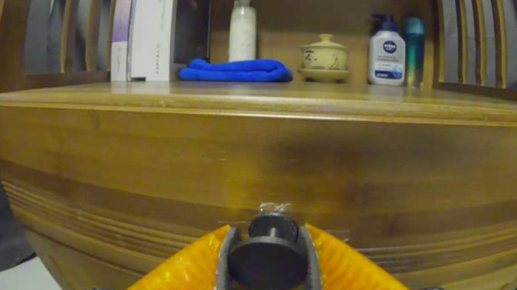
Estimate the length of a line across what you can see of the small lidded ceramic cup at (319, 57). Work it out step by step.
Physical size ≈ 6.7 cm
Endpoints: (302, 57), (347, 57)
Size in the image = 347 - 302 = 45 px
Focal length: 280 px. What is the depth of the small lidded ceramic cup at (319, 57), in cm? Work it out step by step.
Depth = focal length · physical size / size in the image = 280 · 6.7 / 45 = 41.7 cm
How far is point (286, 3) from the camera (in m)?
0.46
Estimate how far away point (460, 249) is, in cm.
13.5
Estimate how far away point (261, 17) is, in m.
0.46
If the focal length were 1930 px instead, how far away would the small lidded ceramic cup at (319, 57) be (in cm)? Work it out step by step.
Depth = focal length · physical size / size in the image = 1930 · 6.7 / 45 = 287.4 cm
